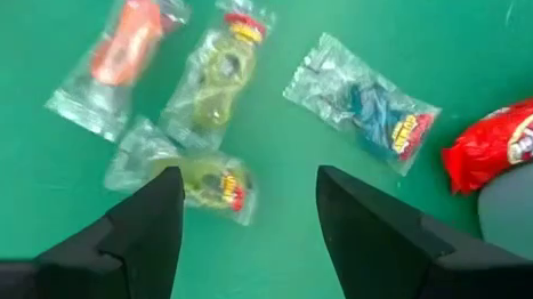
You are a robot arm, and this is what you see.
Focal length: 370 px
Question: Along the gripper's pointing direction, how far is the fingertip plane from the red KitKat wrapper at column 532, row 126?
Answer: around 6.8cm

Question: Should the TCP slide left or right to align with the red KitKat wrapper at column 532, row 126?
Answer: right

